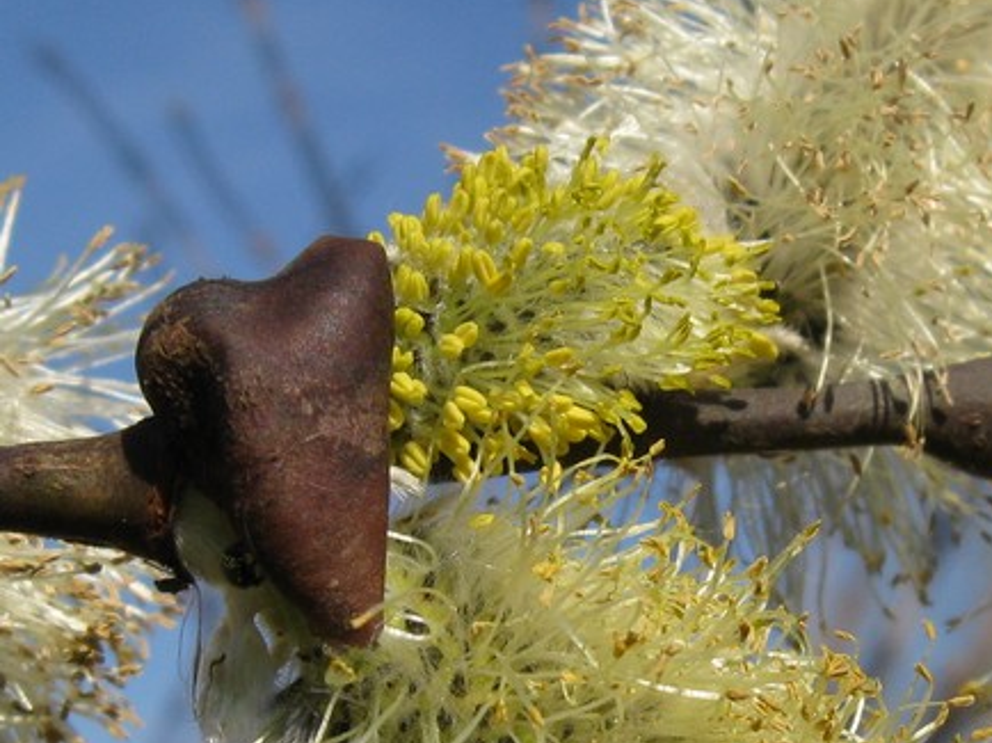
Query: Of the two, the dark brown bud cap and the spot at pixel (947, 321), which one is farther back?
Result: spot at pixel (947, 321)
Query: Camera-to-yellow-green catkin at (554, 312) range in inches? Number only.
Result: 3.7
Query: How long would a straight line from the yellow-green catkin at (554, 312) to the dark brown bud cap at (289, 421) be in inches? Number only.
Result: 0.5
